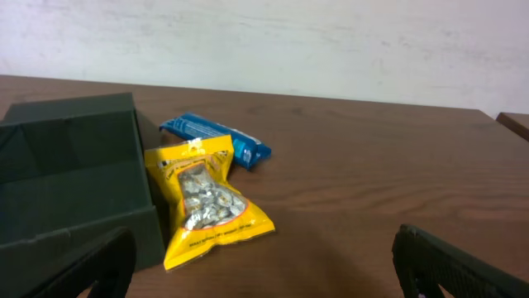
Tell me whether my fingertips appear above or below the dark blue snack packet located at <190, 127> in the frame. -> Below
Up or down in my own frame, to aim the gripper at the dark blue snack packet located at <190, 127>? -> Down
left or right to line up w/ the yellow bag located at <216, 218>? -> Left
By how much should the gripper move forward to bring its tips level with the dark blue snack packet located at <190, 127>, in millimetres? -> About 309 millimetres
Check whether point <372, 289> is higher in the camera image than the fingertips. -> No
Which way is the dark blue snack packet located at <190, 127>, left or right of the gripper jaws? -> Left
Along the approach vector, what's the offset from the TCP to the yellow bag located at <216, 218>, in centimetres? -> About 14.4 centimetres
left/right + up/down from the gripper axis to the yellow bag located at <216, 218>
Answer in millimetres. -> Left 47 millimetres, down 105 millimetres
